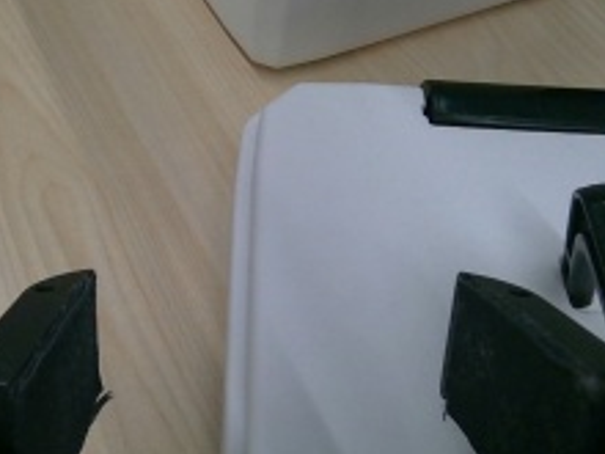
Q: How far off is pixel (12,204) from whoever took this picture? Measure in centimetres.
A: 18.4
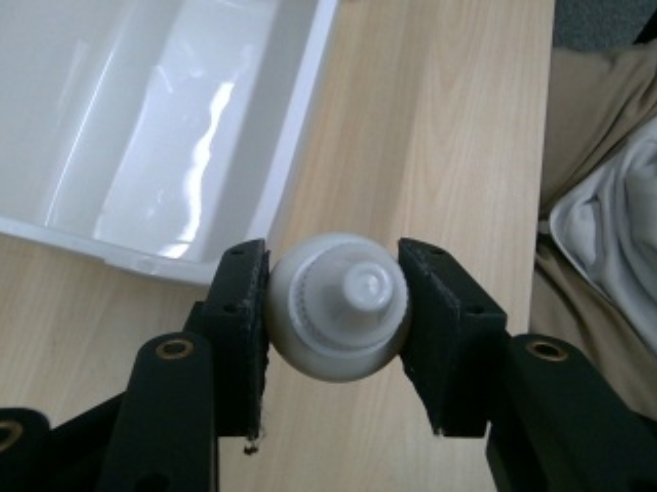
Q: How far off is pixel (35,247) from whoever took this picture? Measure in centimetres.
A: 27.7
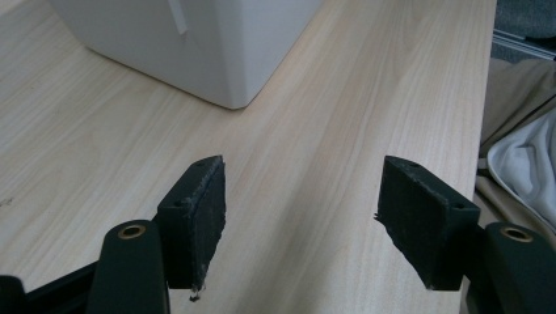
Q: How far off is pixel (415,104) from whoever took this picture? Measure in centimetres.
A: 21.8
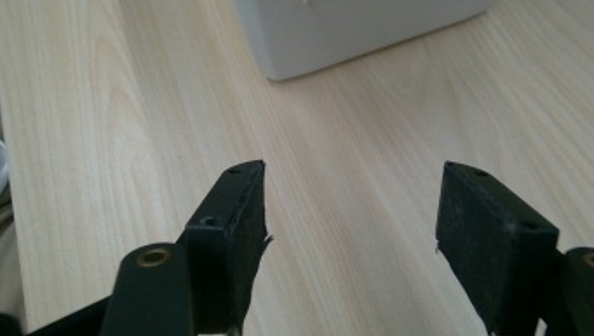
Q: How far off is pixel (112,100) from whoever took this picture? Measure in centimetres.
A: 23.5
